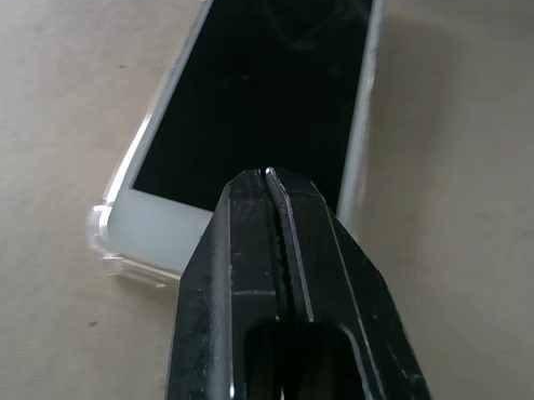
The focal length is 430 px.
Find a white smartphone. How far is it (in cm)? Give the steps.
Pixel: (270, 82)
Edges: (159, 99), (364, 144)
Size in the image = sqrt((364 - 159)**2 + (144 - 99)**2) = 210 px
Actual size ~ 5.7 cm
Depth = focal length * actual size / size in the image = 430 * 5.7 / 210 = 11.7 cm
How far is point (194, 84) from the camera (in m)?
0.121
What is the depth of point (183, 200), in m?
0.105
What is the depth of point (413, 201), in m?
0.116
